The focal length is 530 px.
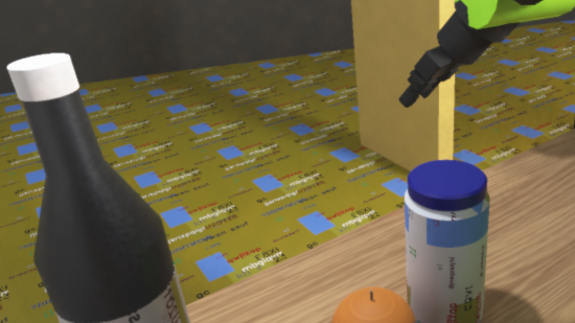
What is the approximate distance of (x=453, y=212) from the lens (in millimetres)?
410

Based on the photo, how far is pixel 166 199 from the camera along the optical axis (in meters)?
2.052

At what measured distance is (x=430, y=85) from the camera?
71.8cm

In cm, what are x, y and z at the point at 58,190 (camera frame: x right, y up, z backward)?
(-12.8, -1.7, -31.8)

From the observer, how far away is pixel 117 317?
0.336 meters

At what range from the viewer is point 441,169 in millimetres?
442

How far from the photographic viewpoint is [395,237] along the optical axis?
620 mm

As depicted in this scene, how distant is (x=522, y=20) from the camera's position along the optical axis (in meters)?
0.617

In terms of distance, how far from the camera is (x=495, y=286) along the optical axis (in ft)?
1.707

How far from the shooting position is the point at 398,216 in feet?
2.159
